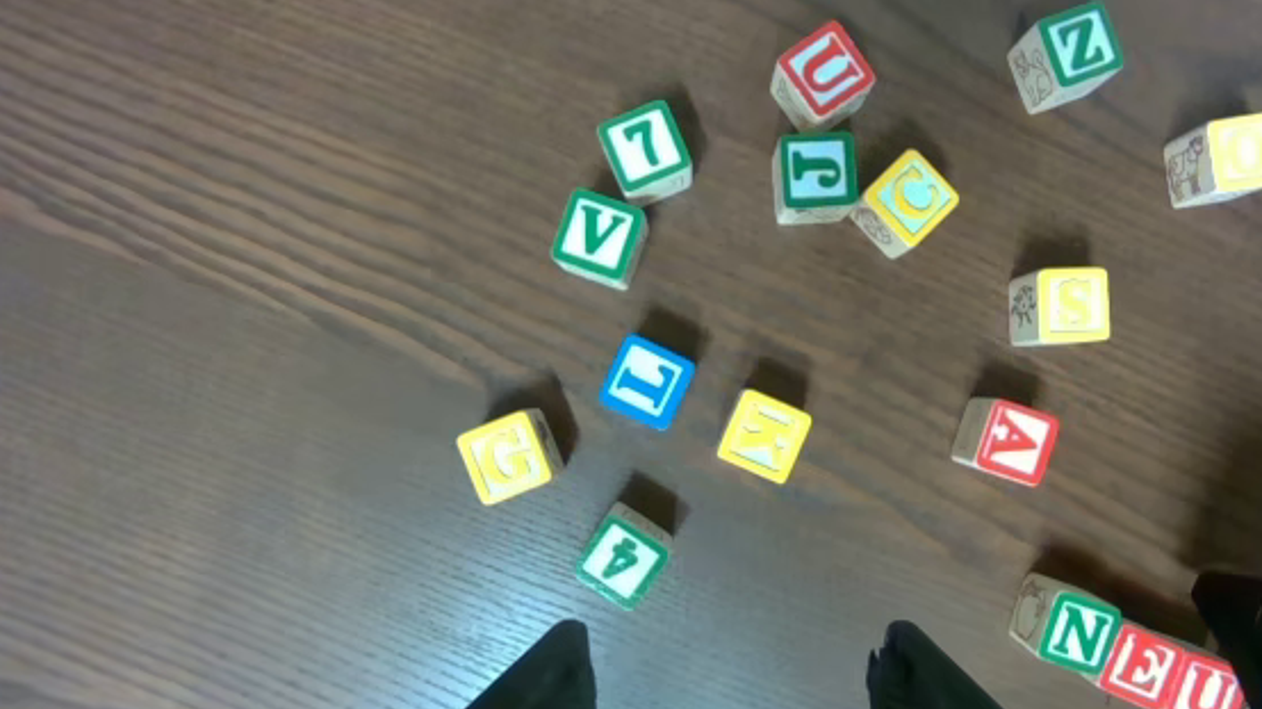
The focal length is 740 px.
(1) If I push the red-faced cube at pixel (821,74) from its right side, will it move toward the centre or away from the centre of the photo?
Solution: Toward the centre.
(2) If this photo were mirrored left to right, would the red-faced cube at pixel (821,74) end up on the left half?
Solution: Yes.
